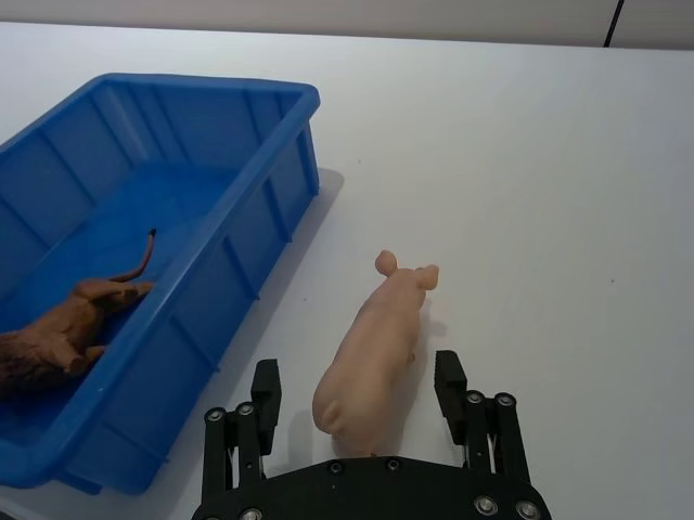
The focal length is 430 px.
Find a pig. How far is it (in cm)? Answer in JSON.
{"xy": [352, 395], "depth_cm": 15.6}
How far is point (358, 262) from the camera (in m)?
0.262
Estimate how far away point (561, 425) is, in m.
0.188
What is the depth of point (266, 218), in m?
0.243
